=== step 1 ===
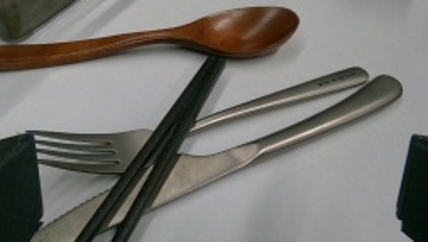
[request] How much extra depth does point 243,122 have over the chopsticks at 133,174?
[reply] Estimated 3.3 centimetres.
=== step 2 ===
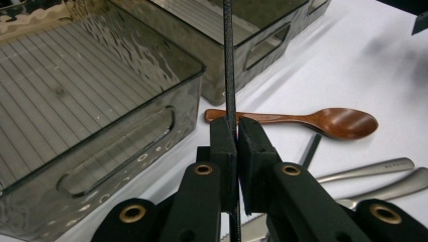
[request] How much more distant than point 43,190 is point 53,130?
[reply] Point 53,130 is farther by 8.9 centimetres.
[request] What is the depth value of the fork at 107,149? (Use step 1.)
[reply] Depth: 17.0 centimetres.
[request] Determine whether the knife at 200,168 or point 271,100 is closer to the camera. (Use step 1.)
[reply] The knife at 200,168 is the nearer one.
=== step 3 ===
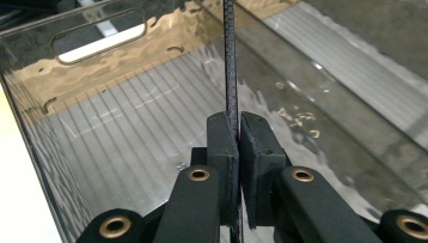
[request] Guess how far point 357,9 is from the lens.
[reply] About 29.7 centimetres from the camera.
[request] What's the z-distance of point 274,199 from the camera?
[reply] Its depth is about 7.7 centimetres.
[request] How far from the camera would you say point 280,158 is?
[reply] Its depth is about 7.7 centimetres.
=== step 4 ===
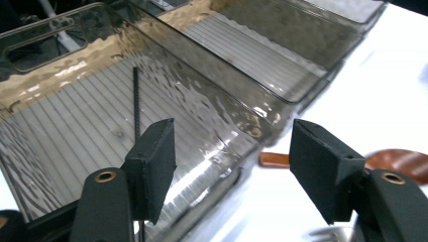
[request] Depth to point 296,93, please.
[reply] Approximately 29.2 centimetres.
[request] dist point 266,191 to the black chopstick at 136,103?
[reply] Somewhere around 18.0 centimetres.
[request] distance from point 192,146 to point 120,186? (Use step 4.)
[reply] Around 17.6 centimetres, point to point.
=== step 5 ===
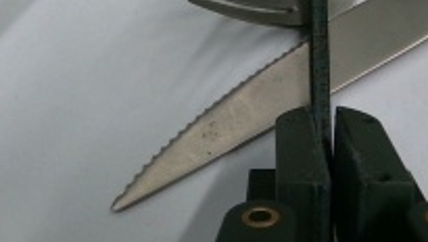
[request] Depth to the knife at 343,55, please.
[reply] Close to 12.6 centimetres.
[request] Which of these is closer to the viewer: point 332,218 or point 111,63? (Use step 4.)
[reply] The closer one is point 332,218.
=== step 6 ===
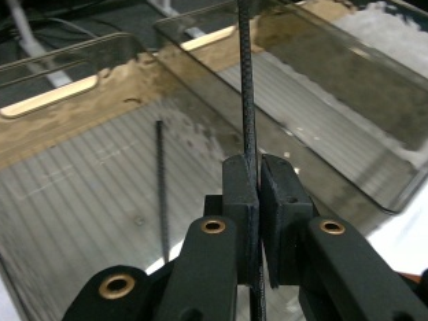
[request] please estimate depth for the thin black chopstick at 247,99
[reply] Maybe 11.3 centimetres.
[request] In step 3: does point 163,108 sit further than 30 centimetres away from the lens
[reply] No
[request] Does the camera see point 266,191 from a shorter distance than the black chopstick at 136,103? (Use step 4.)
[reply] Yes
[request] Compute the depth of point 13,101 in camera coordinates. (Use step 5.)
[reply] Roughly 12.5 centimetres from the viewpoint.
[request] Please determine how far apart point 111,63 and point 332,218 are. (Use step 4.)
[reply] Just about 32.0 centimetres.
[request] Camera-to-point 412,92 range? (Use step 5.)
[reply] Roughly 12.1 centimetres.
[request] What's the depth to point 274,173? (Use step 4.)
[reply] The camera is 22.7 centimetres from point 274,173.
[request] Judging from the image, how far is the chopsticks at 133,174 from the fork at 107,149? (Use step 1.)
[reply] That's roughly 1.9 centimetres.
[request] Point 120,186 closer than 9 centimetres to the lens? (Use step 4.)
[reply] Yes
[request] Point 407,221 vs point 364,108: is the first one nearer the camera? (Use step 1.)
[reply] Yes
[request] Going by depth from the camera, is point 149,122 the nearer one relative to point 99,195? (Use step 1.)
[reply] No
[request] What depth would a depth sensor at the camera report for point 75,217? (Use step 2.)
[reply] Around 15.3 centimetres.
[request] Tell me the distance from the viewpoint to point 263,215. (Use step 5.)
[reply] That's 7.2 centimetres.
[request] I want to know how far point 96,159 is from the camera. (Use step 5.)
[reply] Close to 11.7 centimetres.
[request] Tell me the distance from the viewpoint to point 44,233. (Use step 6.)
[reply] It's roughly 22.8 centimetres from the lens.
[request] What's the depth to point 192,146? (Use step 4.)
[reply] It's 23.8 centimetres away.
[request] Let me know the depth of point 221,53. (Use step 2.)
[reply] 18.5 centimetres, roughly.
